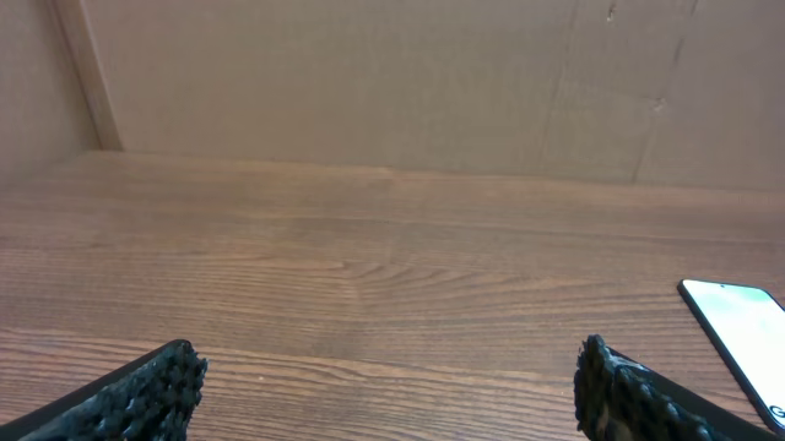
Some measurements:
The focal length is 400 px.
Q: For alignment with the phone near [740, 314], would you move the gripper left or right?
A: right
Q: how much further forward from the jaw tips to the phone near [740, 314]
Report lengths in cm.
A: 20.1 centimetres
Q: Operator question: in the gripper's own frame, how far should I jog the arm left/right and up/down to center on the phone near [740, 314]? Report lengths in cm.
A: right 30.0 centimetres / down 15.1 centimetres
